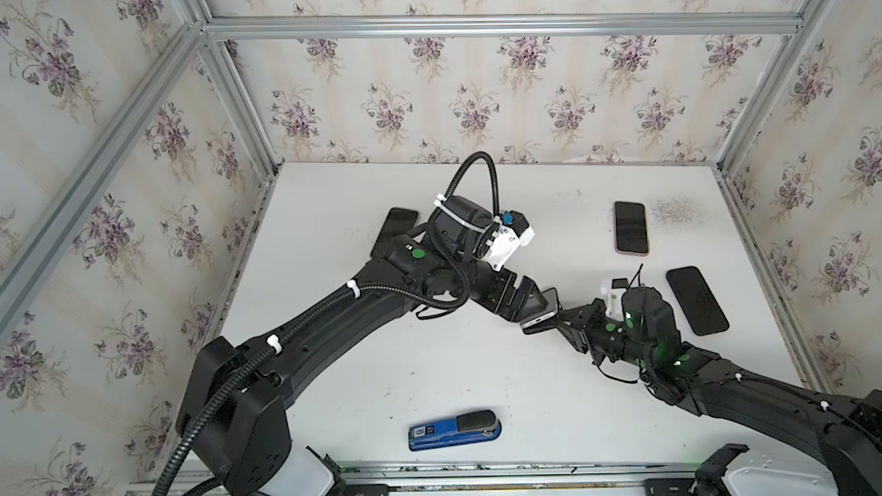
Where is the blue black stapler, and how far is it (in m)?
(470, 426), 0.781 m
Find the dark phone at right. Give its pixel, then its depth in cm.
(628, 217), 113.7 cm
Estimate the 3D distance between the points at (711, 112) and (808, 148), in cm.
24.4
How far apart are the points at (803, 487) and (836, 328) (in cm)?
52.4
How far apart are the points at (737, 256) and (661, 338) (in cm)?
54.0
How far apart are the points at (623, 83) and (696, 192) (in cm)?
33.0
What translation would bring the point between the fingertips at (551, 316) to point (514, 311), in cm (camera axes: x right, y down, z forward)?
-7.5, -4.4, -17.2
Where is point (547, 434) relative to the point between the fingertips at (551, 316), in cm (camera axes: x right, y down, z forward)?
-0.9, 20.1, -1.8
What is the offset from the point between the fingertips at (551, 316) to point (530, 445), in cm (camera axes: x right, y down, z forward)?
-4.1, 21.0, -3.7
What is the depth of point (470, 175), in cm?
64.6
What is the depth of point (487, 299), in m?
0.69
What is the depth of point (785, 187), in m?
1.08
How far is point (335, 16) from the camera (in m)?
1.02
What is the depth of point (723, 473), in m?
0.65
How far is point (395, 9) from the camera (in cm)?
101.5
